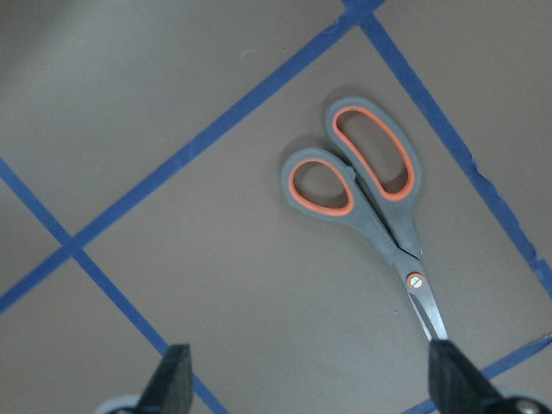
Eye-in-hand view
Q1. How far is pixel (385, 102) from where the picture was taken?
A1. ~0.234 m

Q2. Along the viewing direction, how far away is pixel (68, 95)?
A2. ~0.249 m

Q3. how far away is pixel (74, 165) from the camera in this shot
A3. ~0.260 m

Q4. How much distance lies between pixel (74, 165) and pixel (68, 95), point to point?
A4. ~0.044 m

